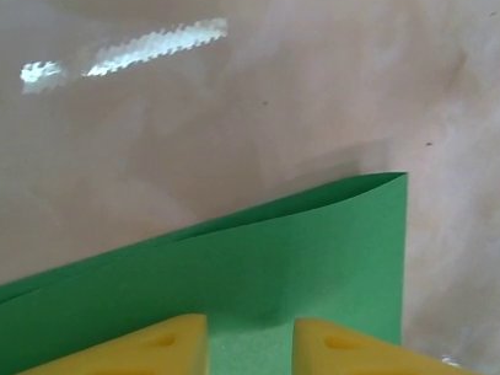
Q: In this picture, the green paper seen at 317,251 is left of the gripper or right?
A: Right, as far as I can tell.
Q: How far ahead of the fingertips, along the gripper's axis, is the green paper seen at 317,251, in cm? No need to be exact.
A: 2 cm or so.
